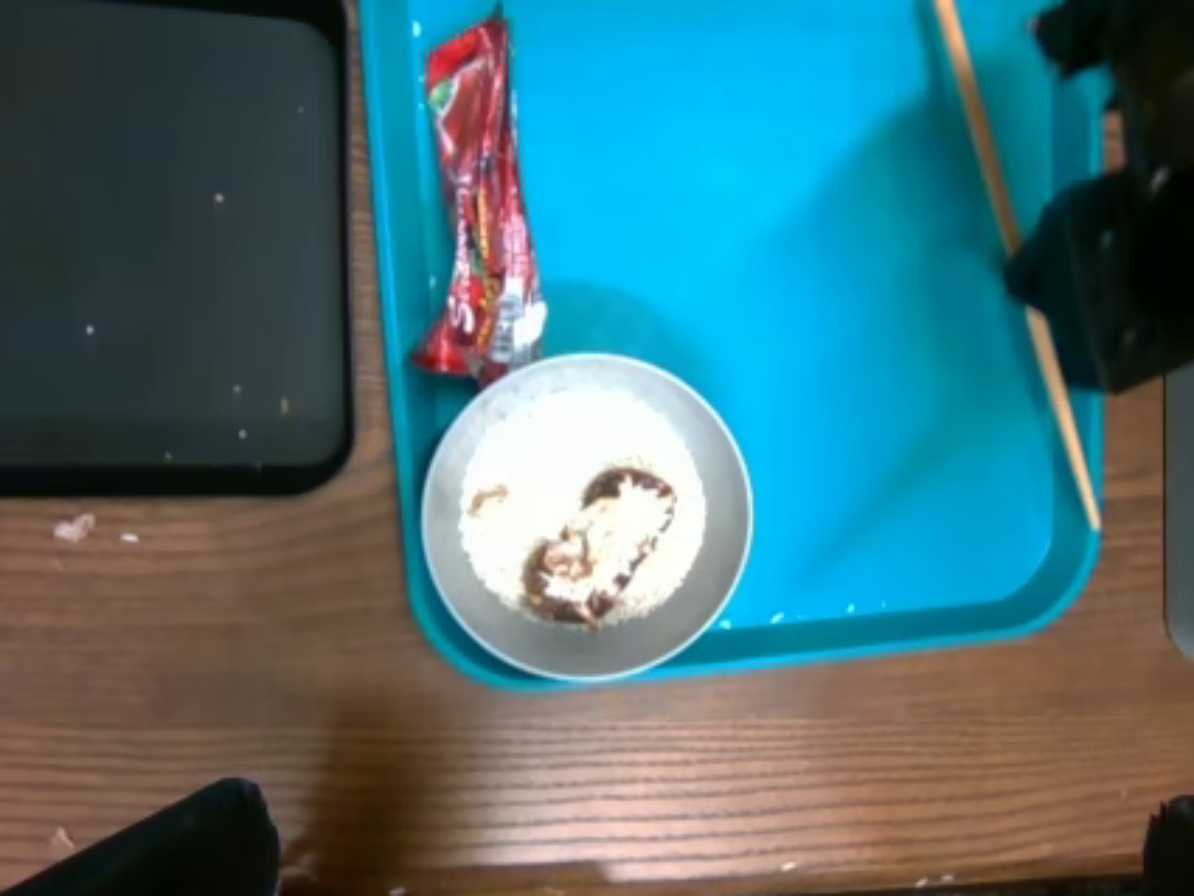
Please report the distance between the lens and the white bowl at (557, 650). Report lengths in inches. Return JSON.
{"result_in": 13.6}
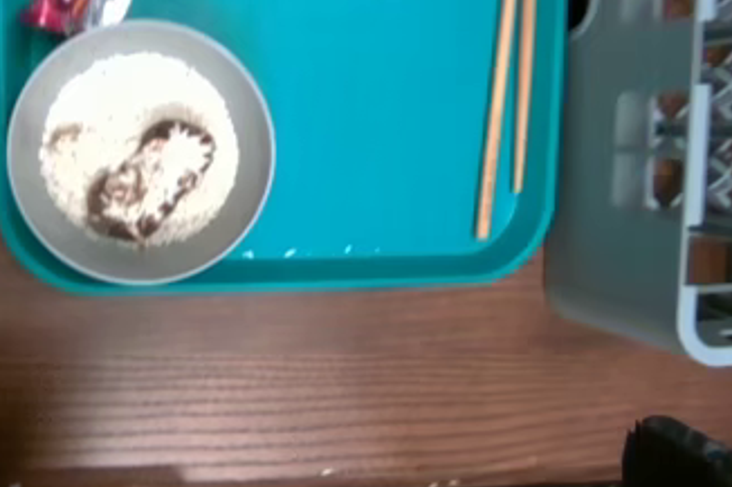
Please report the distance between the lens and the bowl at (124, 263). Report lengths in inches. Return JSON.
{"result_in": 13.6}
